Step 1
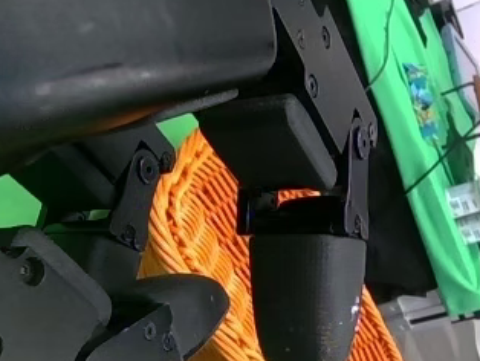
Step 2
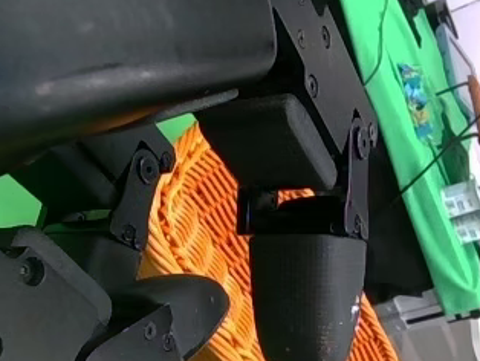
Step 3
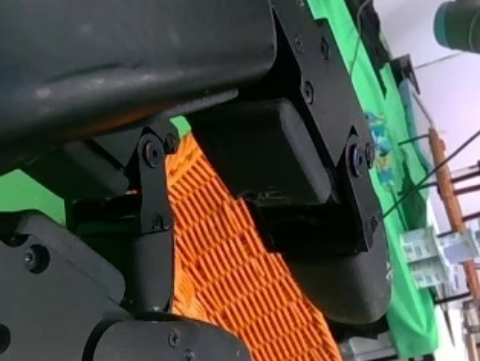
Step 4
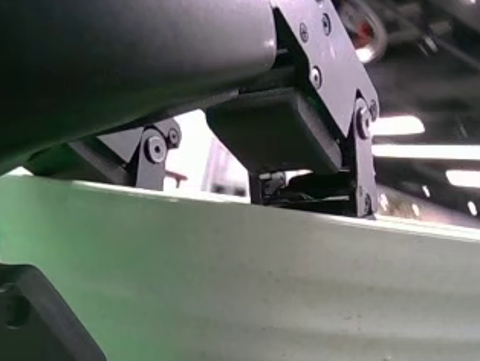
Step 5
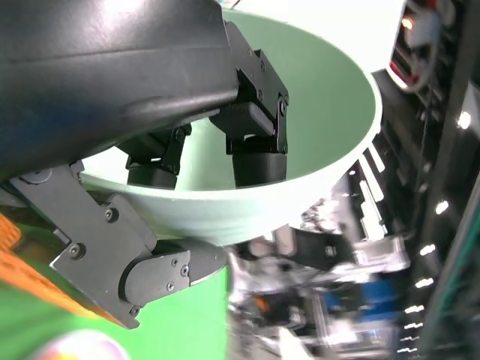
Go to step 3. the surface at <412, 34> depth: 70.9 inches
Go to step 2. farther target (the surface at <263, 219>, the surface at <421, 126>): The surface at <421, 126>
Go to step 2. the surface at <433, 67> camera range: 51.8 inches
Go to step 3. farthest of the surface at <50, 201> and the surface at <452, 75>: The surface at <452, 75>
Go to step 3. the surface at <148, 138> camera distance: 5.5 inches
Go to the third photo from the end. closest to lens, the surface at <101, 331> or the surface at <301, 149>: The surface at <101, 331>
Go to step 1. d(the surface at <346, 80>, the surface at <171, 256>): 5.6 inches
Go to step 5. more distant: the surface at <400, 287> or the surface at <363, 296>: The surface at <400, 287>
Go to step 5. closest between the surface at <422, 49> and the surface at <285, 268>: The surface at <285, 268>
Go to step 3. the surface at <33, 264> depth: 3.6 inches
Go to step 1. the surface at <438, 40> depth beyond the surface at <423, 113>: 19.4 inches
